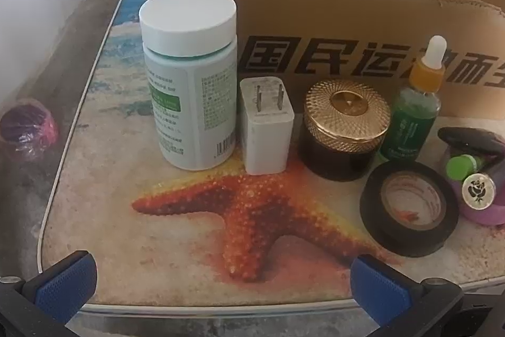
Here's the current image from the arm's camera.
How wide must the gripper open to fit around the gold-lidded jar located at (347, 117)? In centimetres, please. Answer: 4.8 cm
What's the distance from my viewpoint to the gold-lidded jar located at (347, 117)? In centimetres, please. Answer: 22.3 cm
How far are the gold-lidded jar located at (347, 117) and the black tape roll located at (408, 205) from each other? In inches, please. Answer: 2.8 in
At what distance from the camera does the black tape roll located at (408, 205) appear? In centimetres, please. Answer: 23.2 cm
